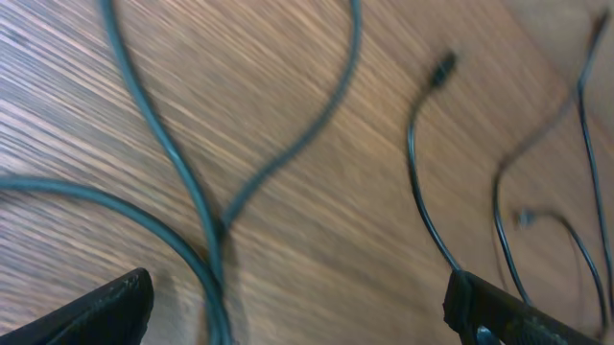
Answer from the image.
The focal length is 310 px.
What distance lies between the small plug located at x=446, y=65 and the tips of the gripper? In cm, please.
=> 17.2
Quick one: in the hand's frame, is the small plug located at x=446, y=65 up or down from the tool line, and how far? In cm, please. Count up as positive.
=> 5.1
